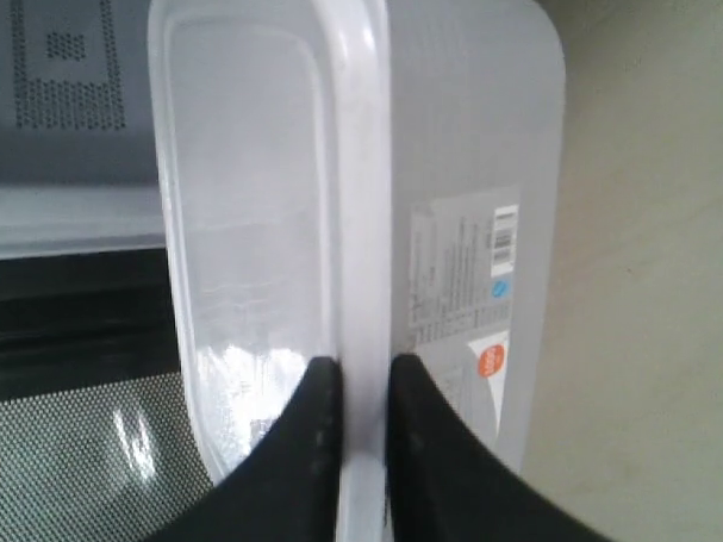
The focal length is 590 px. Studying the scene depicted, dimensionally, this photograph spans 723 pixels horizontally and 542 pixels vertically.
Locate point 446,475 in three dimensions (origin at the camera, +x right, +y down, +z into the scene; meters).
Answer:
(0.011, 0.026, 0.077)

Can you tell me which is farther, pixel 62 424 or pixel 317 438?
pixel 62 424

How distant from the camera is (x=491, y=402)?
0.143 m

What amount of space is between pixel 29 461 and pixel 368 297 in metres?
0.239

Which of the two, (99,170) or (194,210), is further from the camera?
(99,170)

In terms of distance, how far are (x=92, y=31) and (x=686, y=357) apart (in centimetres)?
35.9

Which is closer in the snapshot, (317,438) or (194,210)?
(317,438)

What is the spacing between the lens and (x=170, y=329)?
12.14 inches

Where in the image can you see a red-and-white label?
(492, 362)

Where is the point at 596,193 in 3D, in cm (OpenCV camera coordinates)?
(7.8, -2.6, 19.4)

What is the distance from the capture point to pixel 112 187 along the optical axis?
12.00 inches

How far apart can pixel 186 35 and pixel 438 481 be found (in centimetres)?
14.0

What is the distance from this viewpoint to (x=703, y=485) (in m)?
0.172

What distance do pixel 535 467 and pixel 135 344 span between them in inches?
7.81

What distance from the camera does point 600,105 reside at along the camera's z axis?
189 mm

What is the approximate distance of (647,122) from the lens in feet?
0.576

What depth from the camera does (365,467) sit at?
4.71 inches

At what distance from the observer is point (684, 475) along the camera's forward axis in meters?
0.177
